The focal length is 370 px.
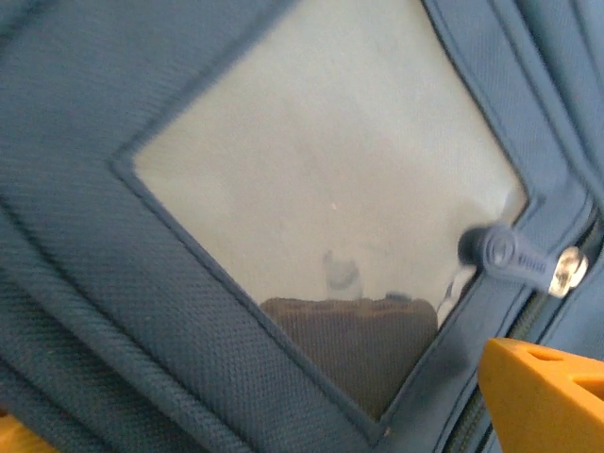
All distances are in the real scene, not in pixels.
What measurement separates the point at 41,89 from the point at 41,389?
5.5cm

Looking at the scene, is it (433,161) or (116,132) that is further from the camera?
(433,161)

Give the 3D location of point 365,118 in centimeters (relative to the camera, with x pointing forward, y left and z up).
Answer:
(10.5, -1.9, 3.1)

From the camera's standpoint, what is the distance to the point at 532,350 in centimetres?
8.2

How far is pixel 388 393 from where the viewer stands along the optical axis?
0.108 metres

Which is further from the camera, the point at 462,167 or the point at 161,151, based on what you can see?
the point at 462,167

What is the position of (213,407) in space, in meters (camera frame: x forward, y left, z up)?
(0.076, 0.018, -0.037)

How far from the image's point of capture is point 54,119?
0.232 feet

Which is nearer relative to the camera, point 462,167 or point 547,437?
point 547,437

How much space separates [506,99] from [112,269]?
4.93 inches

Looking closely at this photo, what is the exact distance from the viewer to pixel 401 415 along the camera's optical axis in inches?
4.31

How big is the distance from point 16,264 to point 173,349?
0.031 metres

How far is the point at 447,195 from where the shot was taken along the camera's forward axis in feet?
0.385

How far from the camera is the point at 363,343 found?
4.16 inches

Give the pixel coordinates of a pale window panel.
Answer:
(321, 170)

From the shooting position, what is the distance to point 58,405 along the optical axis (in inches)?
2.64

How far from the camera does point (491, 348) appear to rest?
8.8 centimetres
